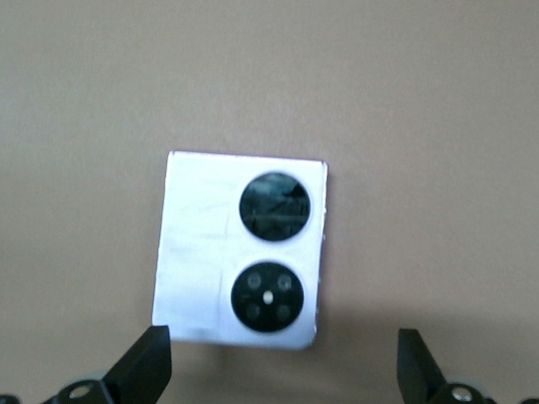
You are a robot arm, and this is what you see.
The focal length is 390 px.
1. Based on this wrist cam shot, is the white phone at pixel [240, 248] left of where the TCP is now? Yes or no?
yes
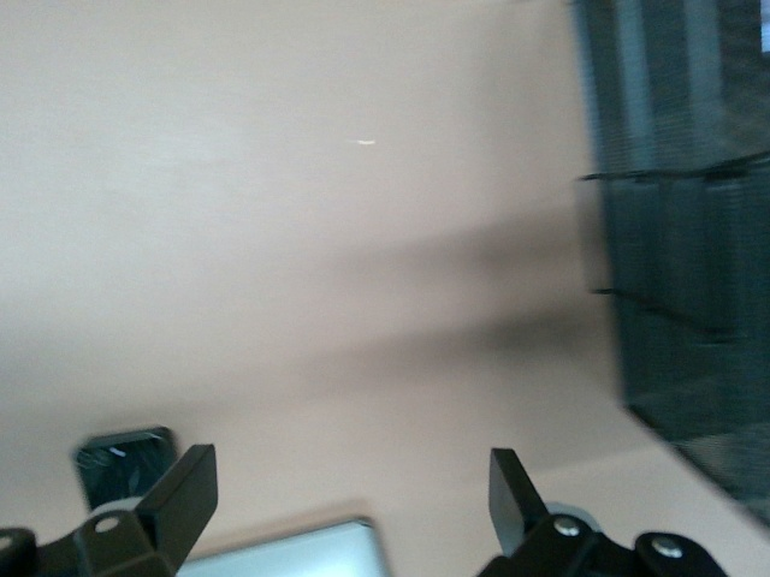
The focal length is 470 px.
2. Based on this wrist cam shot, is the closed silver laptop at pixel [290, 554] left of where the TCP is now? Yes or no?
yes
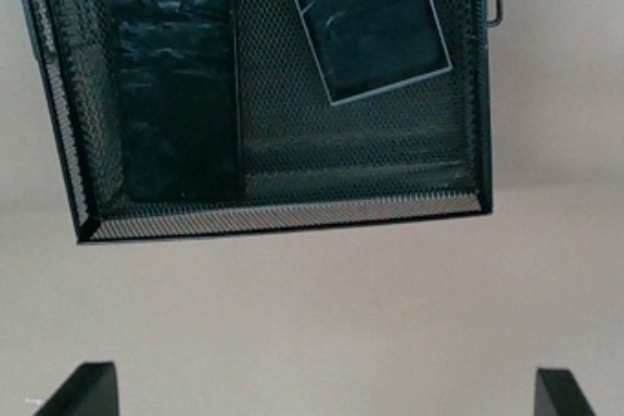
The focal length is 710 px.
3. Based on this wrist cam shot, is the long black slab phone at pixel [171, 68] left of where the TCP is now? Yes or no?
yes
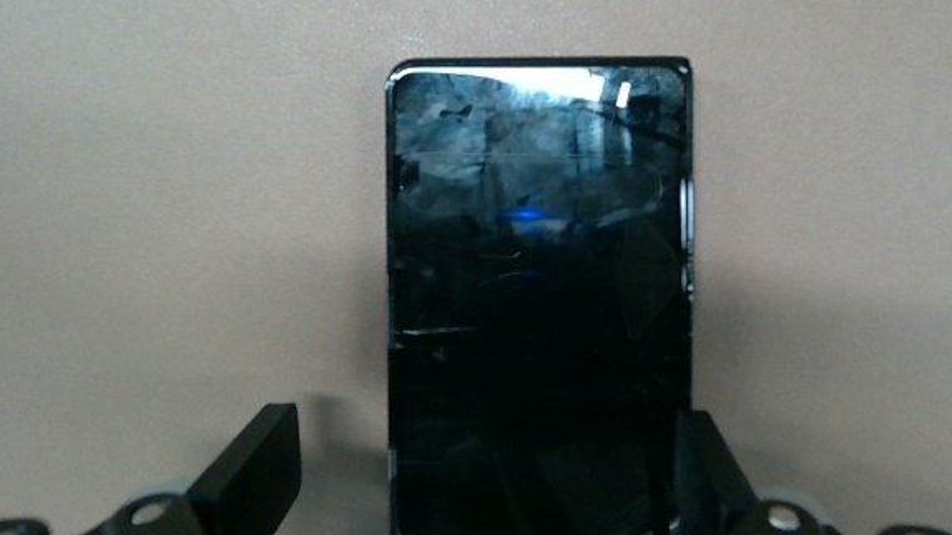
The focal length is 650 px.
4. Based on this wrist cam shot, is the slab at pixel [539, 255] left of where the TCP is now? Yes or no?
no
